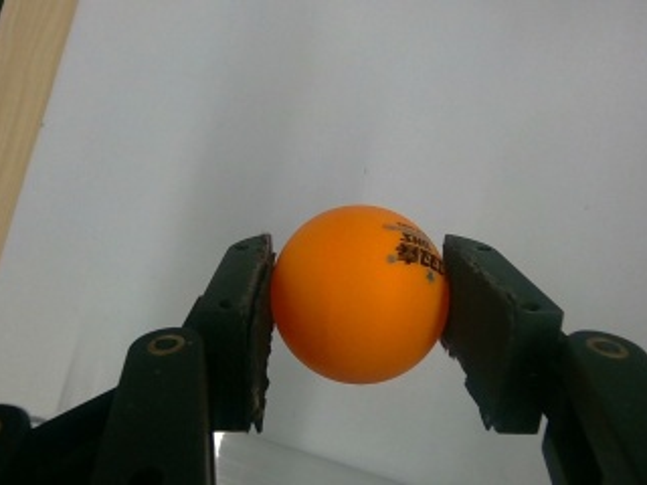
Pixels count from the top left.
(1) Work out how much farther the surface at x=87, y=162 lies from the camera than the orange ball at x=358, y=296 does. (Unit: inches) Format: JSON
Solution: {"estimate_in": 9.7}
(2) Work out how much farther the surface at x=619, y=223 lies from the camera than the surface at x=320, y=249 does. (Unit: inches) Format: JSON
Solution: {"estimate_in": 6.4}
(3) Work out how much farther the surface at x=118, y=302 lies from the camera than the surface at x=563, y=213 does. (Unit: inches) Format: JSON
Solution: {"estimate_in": 2.0}
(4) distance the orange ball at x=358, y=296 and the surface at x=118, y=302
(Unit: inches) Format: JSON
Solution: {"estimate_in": 10.6}
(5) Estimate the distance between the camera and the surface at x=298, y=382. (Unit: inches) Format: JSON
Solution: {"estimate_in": 10.5}
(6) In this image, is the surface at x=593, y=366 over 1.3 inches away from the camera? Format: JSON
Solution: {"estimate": true}
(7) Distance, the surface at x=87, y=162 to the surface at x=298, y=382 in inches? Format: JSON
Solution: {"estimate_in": 8.7}
